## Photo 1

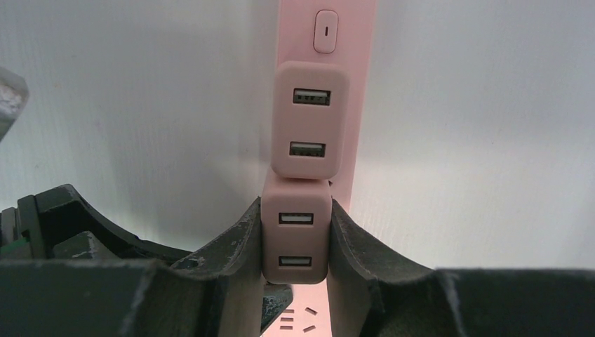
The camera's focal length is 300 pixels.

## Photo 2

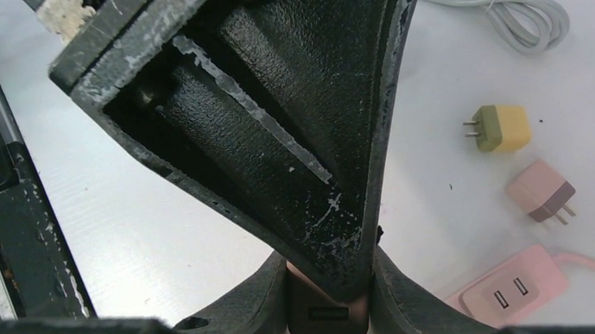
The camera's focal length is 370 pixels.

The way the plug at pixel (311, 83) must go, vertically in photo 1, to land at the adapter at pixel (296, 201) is down.
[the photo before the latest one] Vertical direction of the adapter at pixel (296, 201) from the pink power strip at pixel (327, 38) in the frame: down
